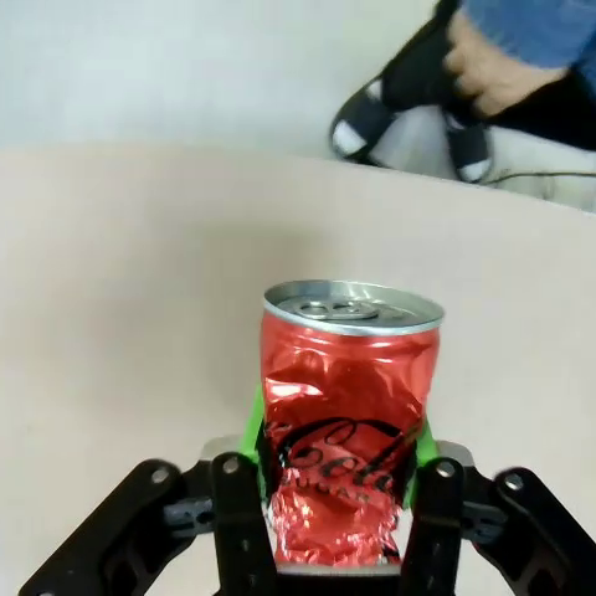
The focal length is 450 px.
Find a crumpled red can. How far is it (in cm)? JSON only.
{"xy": [343, 428], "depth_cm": 11.8}
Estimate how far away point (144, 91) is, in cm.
87.6
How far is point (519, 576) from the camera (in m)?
0.087
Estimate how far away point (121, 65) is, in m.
0.855
